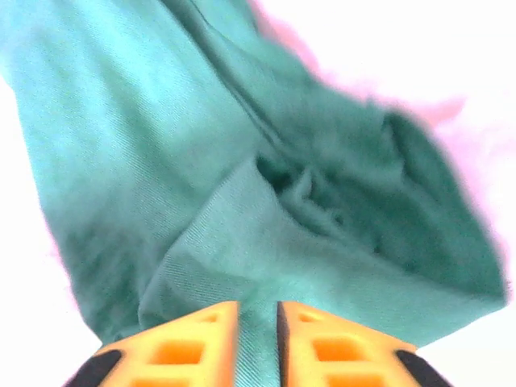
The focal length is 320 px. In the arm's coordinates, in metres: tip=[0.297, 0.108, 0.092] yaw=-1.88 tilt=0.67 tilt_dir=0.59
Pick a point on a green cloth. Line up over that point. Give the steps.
Green cloth: pixel (205, 176)
Where the gripper would land: (330, 267)
Offset right in the image ~ -0.075 m
Offset up in the image ~ 0.042 m
Image right, in the arm's axes = (cos(yaw), sin(yaw)) = (cos(-1.88), sin(-1.88)) = (-0.304, -0.953)
Image up, in the arm's axes = (-sin(yaw), cos(yaw)) = (0.953, -0.304)
Move = offset right * image right + offset up * image up = -0.075 * (-0.304, -0.953) + 0.042 * (0.953, -0.304) = (0.063, 0.059) m
New position = tip + move = (0.297, 0.108) + (0.063, 0.059) = (0.360, 0.167) m
Length of the move = sqrt(0.063**2 + 0.059**2) = 0.086 m
Lined up to begin with (within 0.02 m)? 0.086 >= 0.02, so no
